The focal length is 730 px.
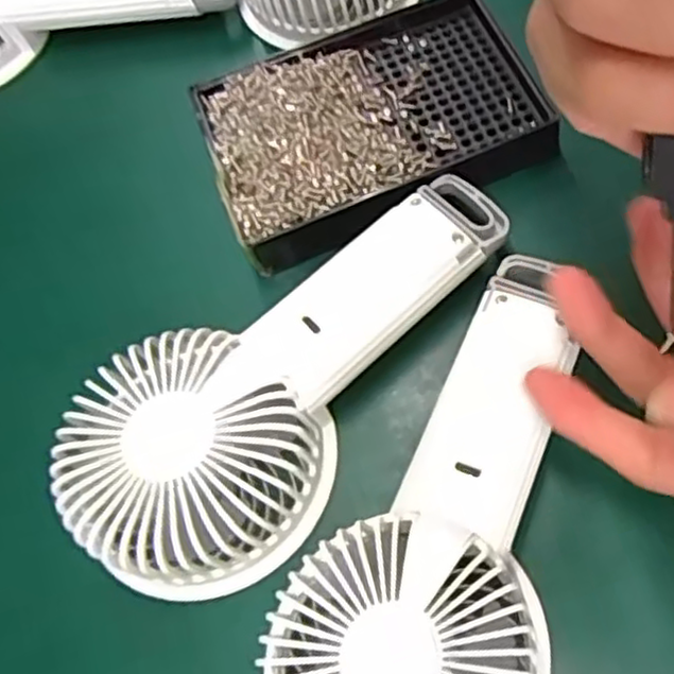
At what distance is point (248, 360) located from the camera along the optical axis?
0.26 metres

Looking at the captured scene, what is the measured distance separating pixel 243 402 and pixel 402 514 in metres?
0.06

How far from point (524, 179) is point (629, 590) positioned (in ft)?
0.56

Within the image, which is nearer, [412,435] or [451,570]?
[451,570]

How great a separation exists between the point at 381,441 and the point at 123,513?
8.7 centimetres

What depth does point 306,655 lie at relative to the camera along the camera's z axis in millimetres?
221

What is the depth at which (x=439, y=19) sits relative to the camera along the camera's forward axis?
33.2 centimetres

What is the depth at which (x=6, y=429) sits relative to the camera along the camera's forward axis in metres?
0.32

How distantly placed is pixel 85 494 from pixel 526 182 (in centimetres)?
20.3

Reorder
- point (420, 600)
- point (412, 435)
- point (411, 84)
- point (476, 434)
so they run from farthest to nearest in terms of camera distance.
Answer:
point (411, 84) → point (412, 435) → point (476, 434) → point (420, 600)

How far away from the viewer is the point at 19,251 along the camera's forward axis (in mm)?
348

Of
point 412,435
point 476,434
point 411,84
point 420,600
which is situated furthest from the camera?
point 411,84

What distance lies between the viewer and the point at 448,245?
10.68 inches

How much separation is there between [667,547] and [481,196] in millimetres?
148

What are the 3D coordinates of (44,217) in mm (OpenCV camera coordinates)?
(-122, -54, 355)

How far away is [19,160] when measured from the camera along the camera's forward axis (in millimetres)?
370

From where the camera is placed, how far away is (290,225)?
30.0cm

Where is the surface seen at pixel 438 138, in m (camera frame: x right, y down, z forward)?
(0.045, -0.086, 0.307)

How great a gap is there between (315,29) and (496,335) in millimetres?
185

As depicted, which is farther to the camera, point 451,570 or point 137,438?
point 137,438

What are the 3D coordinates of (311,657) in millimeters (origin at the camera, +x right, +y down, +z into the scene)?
(-4, 90, 220)

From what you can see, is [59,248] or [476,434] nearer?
[476,434]

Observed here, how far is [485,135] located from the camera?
30.4 cm
